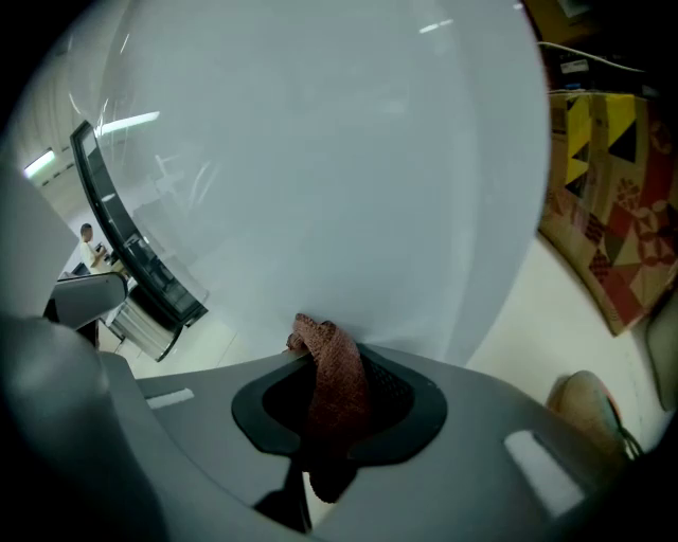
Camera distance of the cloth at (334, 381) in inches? 2.7
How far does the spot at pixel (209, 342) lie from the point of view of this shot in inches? 15.5
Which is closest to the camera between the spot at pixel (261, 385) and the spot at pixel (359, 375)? spot at pixel (261, 385)
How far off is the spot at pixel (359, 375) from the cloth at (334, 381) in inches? 0.6
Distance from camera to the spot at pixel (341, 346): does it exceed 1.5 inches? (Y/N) Y
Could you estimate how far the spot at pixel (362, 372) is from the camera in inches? 3.0
